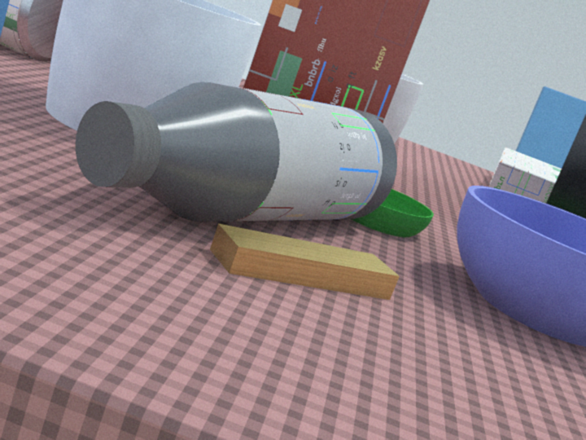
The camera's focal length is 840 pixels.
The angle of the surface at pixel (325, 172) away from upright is 9 deg.
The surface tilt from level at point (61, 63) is 85 deg.
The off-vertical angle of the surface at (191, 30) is 1 deg.
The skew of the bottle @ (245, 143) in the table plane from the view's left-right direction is 52 deg.
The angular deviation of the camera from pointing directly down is 76 deg.
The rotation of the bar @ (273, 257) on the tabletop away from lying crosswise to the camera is 26 deg.
